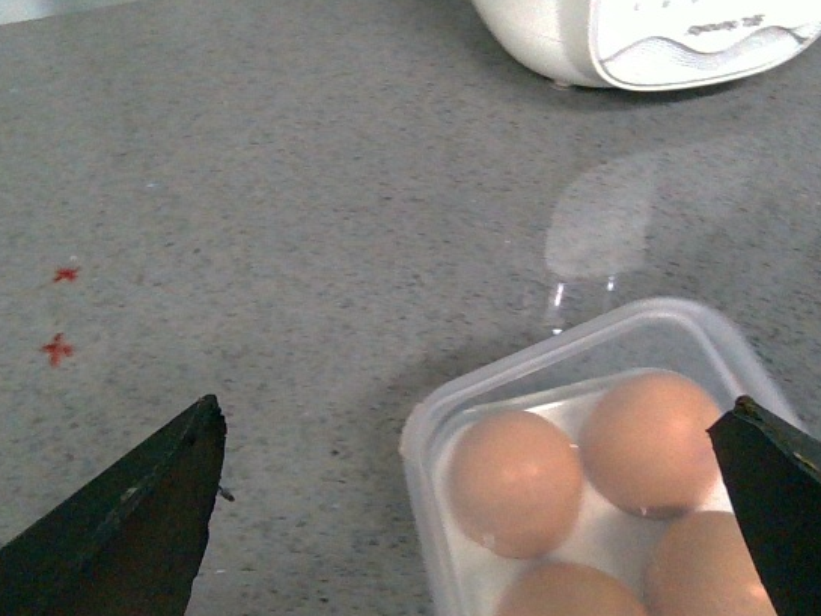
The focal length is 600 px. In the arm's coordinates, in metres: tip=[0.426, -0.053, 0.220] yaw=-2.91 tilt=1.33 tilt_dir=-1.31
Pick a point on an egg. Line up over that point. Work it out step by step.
Egg: pixel (514, 487)
Where the gripper would land: (478, 604)
Offset right in the image ≈ 0.012 m
Offset up in the image ≈ 0.024 m
Image right, in the arm's axes = (cos(yaw), sin(yaw)) = (cos(-2.91), sin(-2.91)) = (-0.973, -0.230)
Image up, in the arm's axes = (-sin(yaw), cos(yaw)) = (0.230, -0.973)
Move = offset right × image right + offset up × image up = 0.012 × (-0.973, -0.230) + 0.024 × (0.230, -0.973) = (-0.006, -0.026) m
New position = tip + move = (0.426, -0.053) + (-0.006, -0.026) = (0.420, -0.079) m
Distance to move = √((-0.006)² + (-0.026)²) = 0.027 m
Lined up before moving (within 0.02 m)? 0.027 ≥ 0.02, so no
